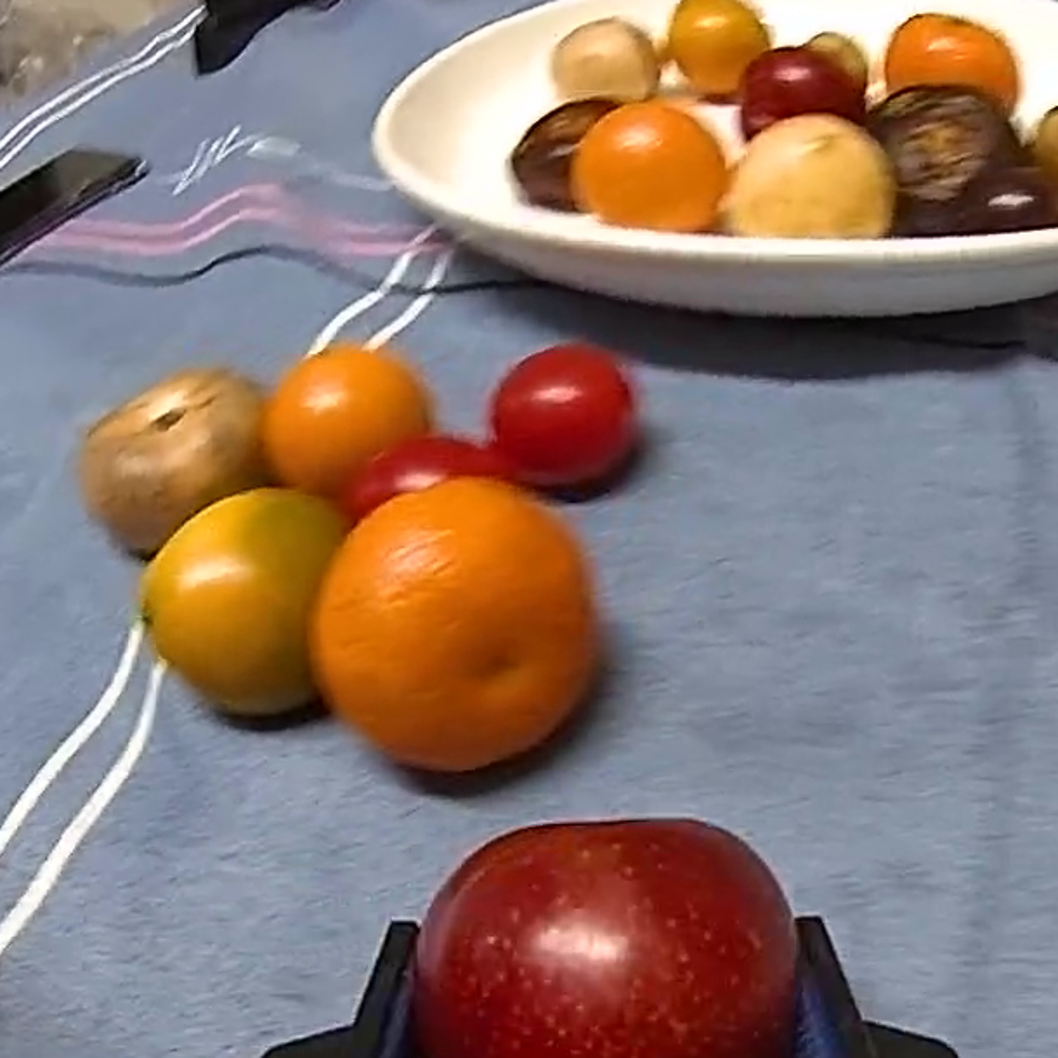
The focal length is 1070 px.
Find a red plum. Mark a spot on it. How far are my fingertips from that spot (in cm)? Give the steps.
Where the fingertips would meet: pixel (621, 975), depth: about 12.9 cm
Red plum: pixel (607, 1015), depth: about 9.2 cm
Ahead = object depth - fingertip depth = 9.2 - 12.9 = -3.7 cm
Right of the fingertips: about -0.2 cm
Down from the fingertips: about -0.7 cm
Straight-line distance = sqrt(ahead^2 + right^2 + down^2) = sqrt((-3.7)^2 + (-0.2)^2 + (-0.7)^2) = 3.8 cm
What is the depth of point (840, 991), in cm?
10.1
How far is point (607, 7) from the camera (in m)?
0.347
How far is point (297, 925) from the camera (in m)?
0.157
